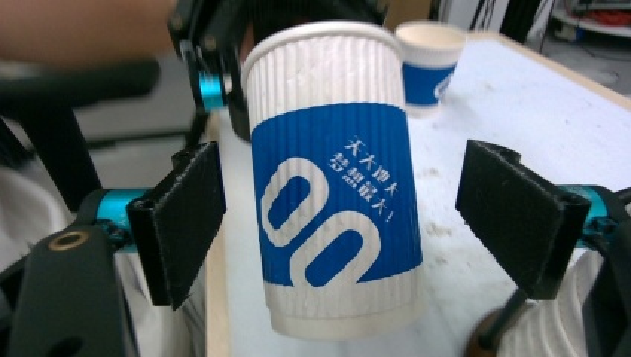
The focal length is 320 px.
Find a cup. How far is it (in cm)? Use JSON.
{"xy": [323, 81], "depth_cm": 10.2}
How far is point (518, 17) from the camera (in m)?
1.260
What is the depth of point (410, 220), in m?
0.106
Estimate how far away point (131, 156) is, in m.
1.355
